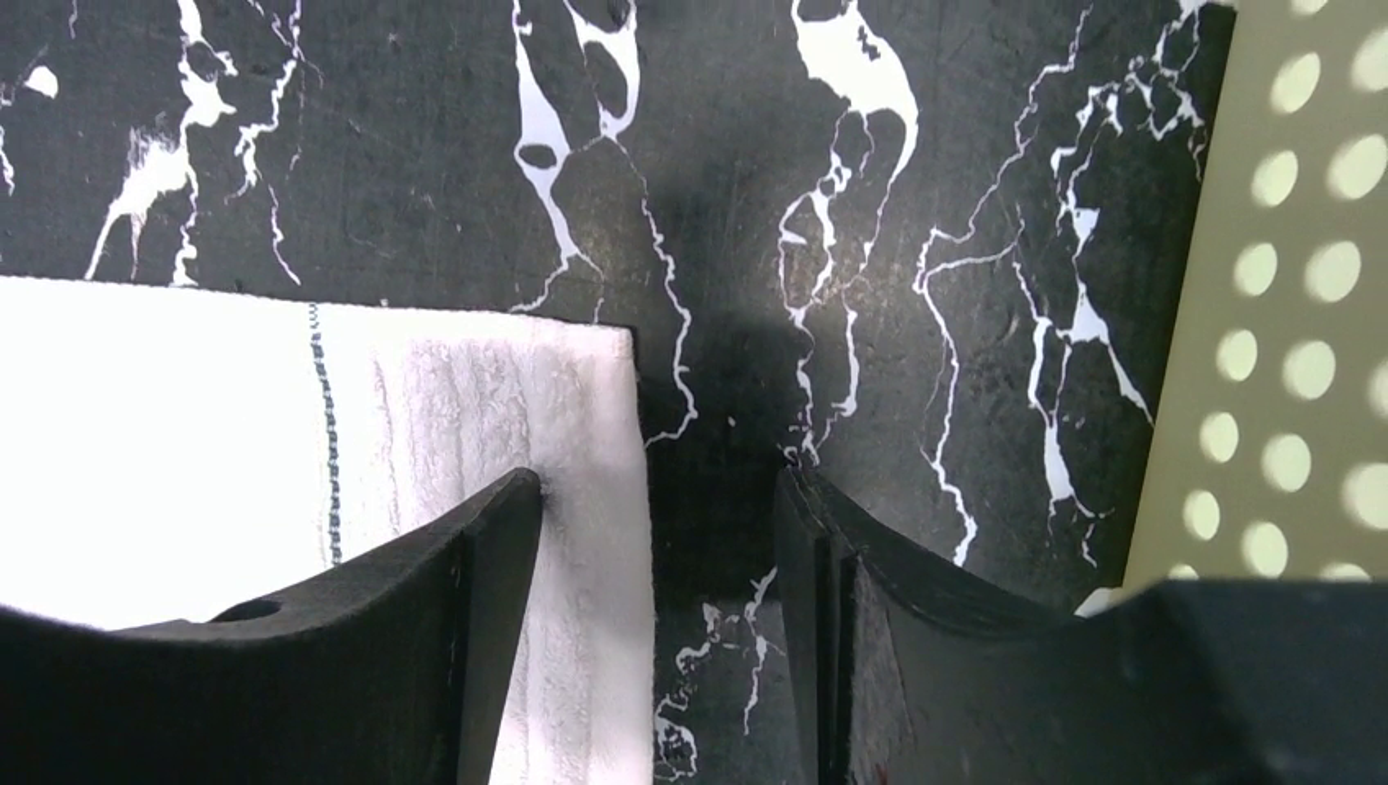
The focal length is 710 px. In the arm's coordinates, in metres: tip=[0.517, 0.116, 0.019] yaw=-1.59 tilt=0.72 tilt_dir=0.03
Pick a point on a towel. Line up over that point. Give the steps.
Towel: at (243, 434)
Going straight down, the gripper lands at: (656, 477)
Offset right in the image ≈ -0.089 m
Offset up in the image ≈ 0.009 m
Image right, in the arm's axes = (cos(yaw), sin(yaw)) = (cos(-1.59), sin(-1.59)) = (-0.019, -1.000)
Image up, in the arm's axes = (-sin(yaw), cos(yaw)) = (1.000, -0.019)
Move = offset right × image right + offset up × image up = -0.089 × (-0.019, -1.000) + 0.009 × (1.000, -0.019) = (0.011, 0.089) m
Target = tip + move = (0.517, 0.116) + (0.011, 0.089) = (0.528, 0.205) m
Length of the move = √(0.011² + 0.089²) = 0.090 m
Lined up before the move (within 0.02 m)? 0.090 ≥ 0.02, so no
